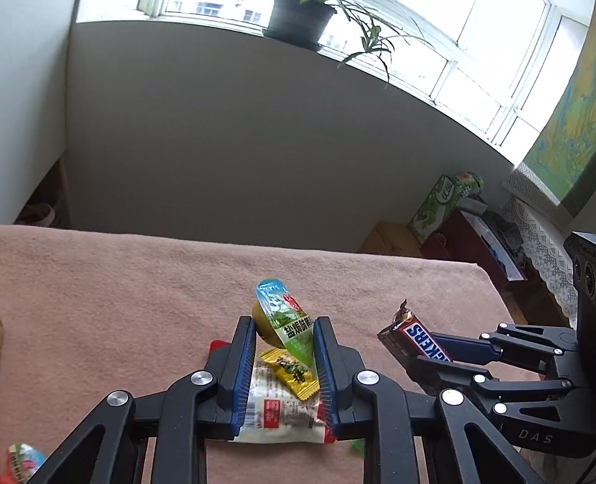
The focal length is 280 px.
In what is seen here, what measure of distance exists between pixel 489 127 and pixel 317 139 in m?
1.859

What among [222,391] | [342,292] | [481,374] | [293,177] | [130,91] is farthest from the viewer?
[293,177]

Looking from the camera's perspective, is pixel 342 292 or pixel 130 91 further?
pixel 130 91

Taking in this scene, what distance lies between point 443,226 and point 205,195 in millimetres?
742

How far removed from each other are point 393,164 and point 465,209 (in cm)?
30.2

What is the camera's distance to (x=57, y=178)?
1.650ft

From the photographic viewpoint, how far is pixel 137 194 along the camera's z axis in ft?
2.088

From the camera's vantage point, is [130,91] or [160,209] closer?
[130,91]

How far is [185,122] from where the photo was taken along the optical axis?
55.1cm

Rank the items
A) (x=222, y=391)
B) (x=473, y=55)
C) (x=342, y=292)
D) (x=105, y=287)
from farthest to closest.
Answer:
(x=473, y=55) > (x=342, y=292) > (x=105, y=287) > (x=222, y=391)

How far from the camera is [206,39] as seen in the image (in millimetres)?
434

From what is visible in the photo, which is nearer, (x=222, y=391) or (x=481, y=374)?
(x=222, y=391)

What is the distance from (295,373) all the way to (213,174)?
583mm

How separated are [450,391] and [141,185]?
73.4 cm

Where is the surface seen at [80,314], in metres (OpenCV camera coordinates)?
(-0.169, 0.055, 0.165)

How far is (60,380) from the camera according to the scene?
0.124 metres

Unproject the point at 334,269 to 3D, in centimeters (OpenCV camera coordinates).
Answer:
(4.0, 3.0, 30.6)

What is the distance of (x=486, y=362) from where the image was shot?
0.452 feet

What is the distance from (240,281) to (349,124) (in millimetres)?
554

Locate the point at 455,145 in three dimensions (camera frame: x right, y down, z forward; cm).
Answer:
(51.0, -31.3, 76.8)

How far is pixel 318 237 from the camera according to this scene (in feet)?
3.026

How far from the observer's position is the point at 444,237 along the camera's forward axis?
2.751 ft

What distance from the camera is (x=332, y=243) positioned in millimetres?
961
